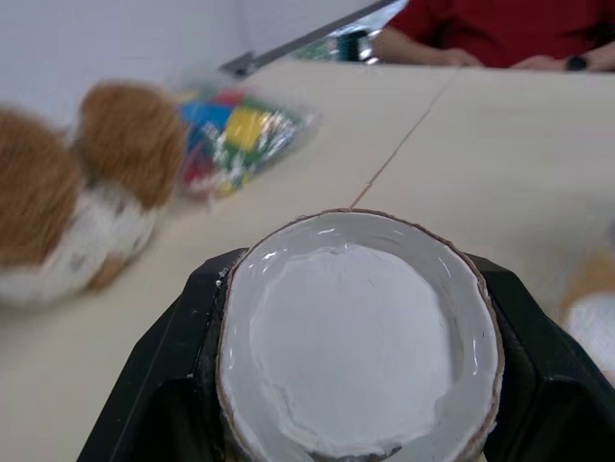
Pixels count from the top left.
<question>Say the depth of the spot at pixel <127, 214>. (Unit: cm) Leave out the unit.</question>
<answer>32.4</answer>
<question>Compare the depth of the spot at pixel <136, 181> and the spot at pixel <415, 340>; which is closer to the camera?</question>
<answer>spot at pixel <415, 340></answer>
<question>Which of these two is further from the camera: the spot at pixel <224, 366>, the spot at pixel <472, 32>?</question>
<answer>spot at pixel <472, 32></answer>
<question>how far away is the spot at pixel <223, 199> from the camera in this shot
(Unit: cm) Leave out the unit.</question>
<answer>41.5</answer>
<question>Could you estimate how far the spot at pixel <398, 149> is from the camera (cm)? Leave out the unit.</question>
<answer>45.9</answer>
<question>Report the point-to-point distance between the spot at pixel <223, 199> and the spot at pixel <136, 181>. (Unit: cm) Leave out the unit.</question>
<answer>11.3</answer>
